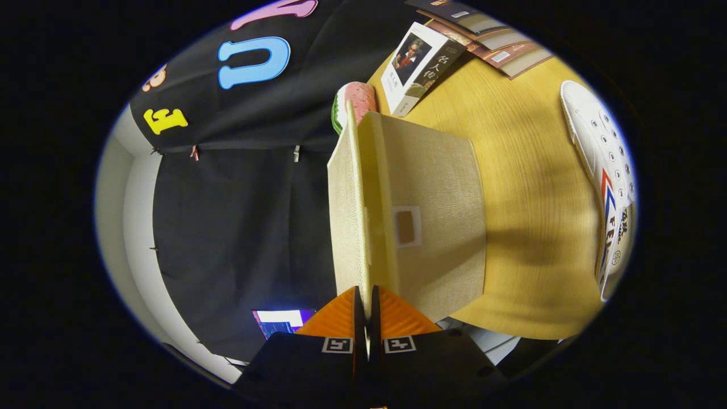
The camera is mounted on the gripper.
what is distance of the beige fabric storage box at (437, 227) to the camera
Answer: The camera sees the beige fabric storage box at (437, 227) at a depth of 6.9 inches.
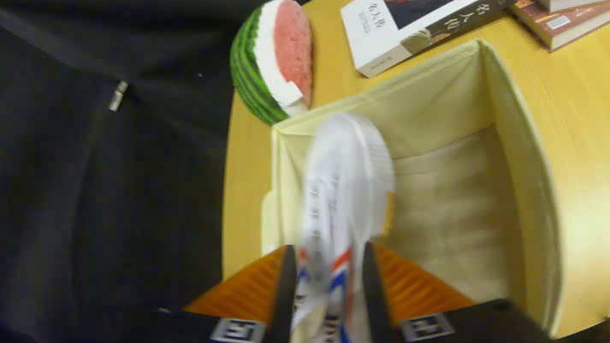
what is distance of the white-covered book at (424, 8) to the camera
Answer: The camera sees the white-covered book at (424, 8) at a depth of 11.8 inches.
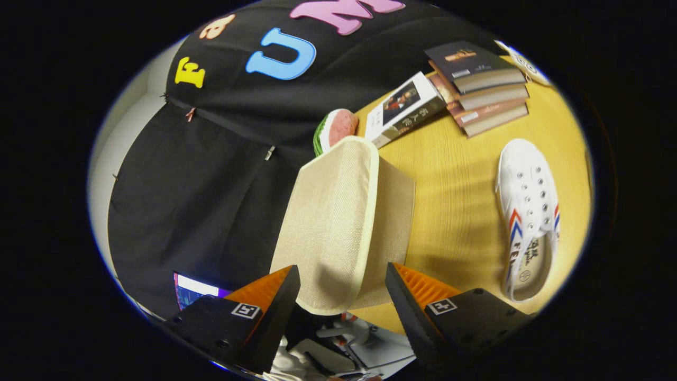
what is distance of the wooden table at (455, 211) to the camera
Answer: The camera sees the wooden table at (455, 211) at a depth of 9.6 inches.
